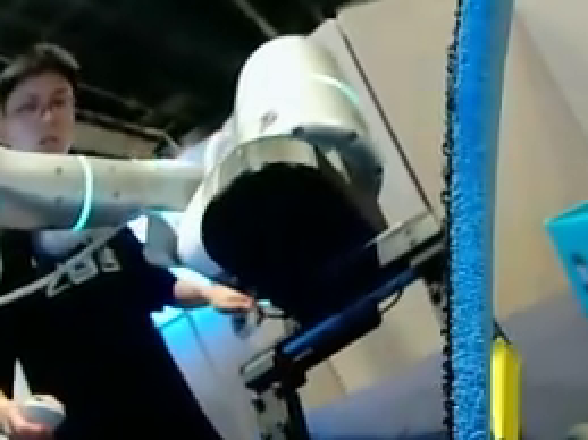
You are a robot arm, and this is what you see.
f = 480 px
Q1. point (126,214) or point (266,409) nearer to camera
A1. point (266,409)

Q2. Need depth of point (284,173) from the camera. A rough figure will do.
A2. 0.2 m

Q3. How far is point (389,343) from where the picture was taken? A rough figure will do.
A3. 1.8 m

